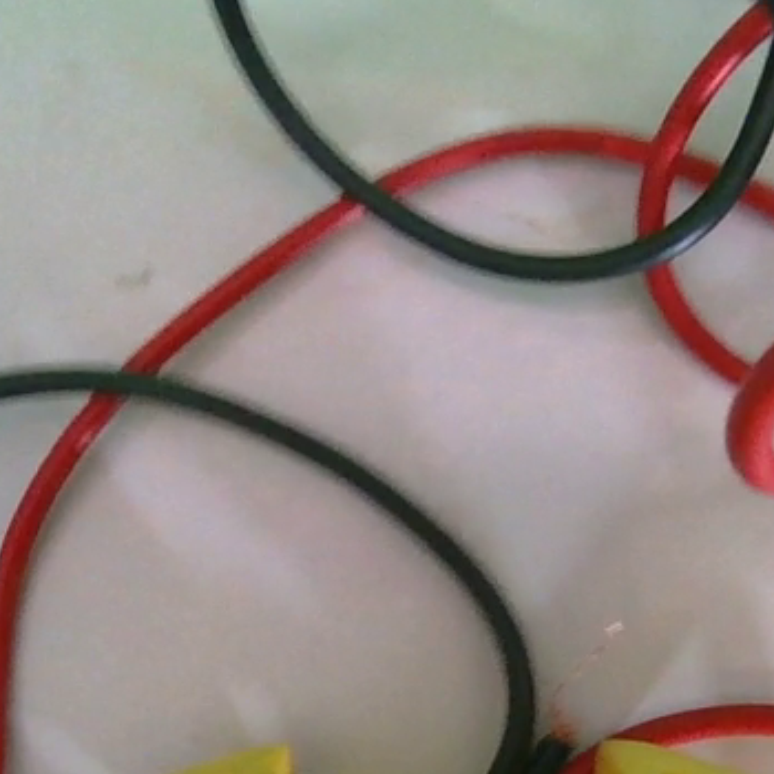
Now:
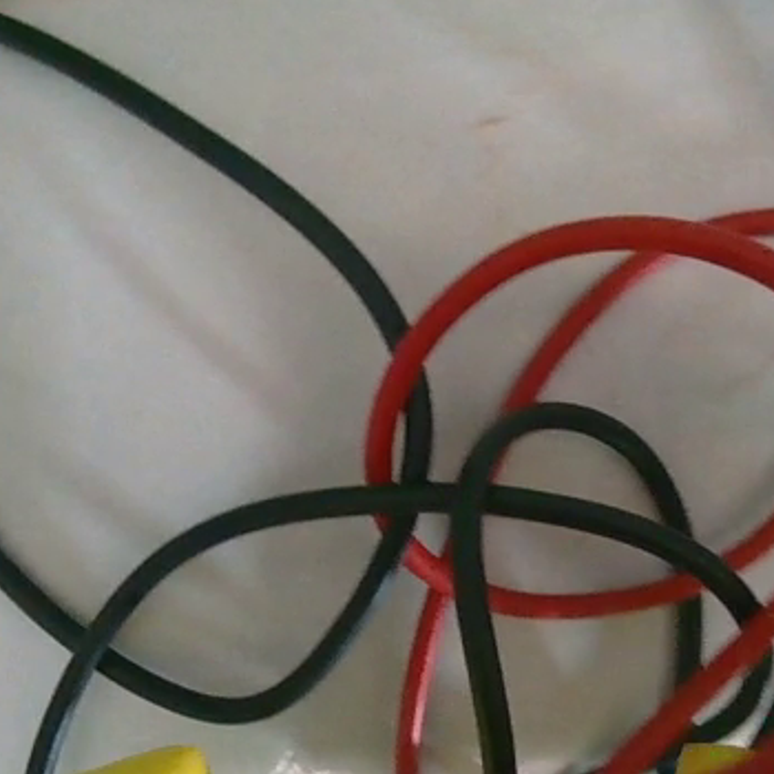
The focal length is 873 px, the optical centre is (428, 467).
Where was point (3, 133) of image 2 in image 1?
[451, 342]
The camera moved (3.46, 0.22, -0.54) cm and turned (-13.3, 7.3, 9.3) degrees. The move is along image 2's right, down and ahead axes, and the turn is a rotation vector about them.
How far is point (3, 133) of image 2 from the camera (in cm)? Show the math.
Same point in image 1: (451, 342)
Lens distortion: small
With the camera's turn undone = (451, 342) rotated by (13.3, -7.3, -9.3) degrees = (298, 130)
Shift in x = 298 − 3 = 295 px
Pixels from centre = 298 − 428 = -130 px
Depth = (focal length × move right − pixels from centre × move ahead) ÷ shift = (873 × 3.46 − (-130) × (-0.54)) ÷ 295 = (3020.58 − 70.2) ÷ 295 = 2950.38 ÷ 295 = 10.0 cm
